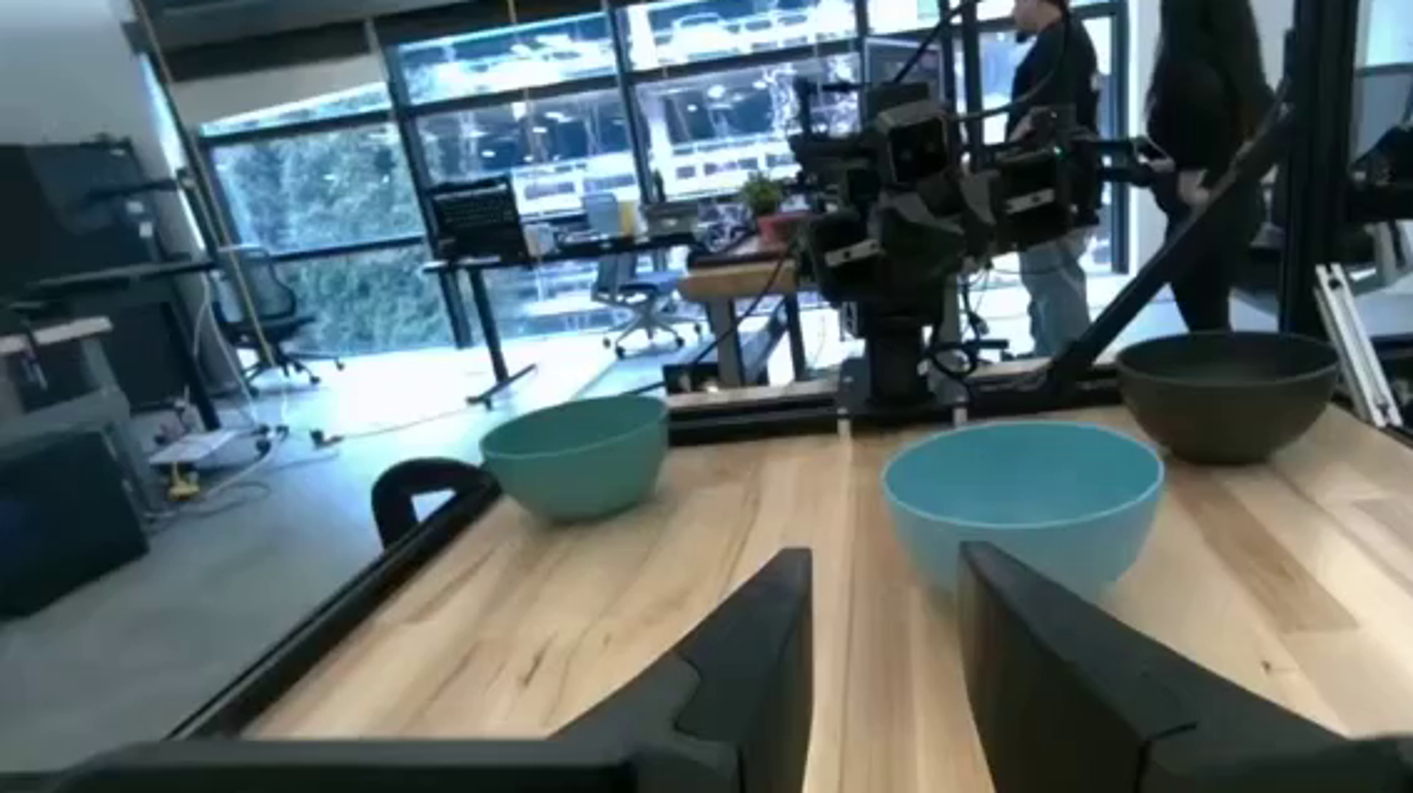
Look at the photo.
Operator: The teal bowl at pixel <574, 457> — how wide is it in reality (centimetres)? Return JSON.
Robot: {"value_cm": 13.5}
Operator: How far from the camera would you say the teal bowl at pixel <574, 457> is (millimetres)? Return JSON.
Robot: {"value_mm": 603}
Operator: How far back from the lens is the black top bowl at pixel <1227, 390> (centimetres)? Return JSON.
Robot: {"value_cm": 53.7}
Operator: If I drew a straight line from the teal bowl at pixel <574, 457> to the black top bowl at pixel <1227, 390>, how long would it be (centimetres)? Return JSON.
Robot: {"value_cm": 46.2}
